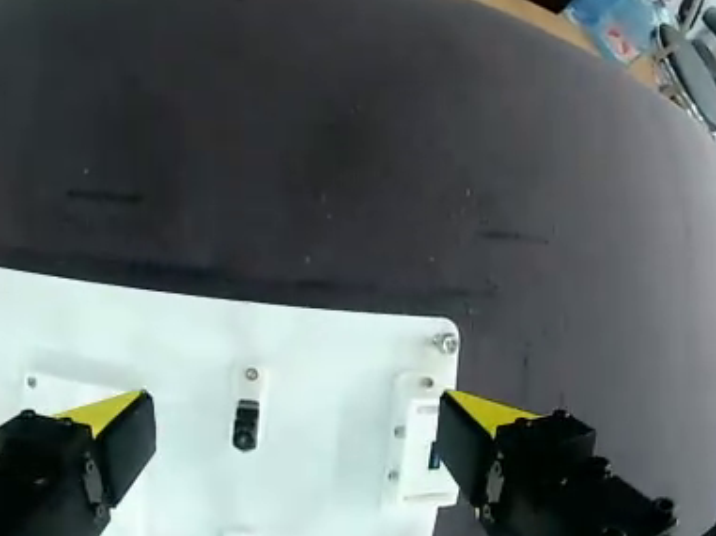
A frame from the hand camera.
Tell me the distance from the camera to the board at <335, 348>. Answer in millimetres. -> 167
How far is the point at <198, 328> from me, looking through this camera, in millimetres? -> 154
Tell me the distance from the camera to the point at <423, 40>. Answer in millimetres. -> 216
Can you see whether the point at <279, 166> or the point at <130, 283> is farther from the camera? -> point at <279, 166>
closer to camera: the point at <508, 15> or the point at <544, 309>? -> point at <544, 309>
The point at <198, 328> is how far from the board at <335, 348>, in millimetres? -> 59
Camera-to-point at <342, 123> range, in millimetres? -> 193
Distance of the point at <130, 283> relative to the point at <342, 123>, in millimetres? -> 129
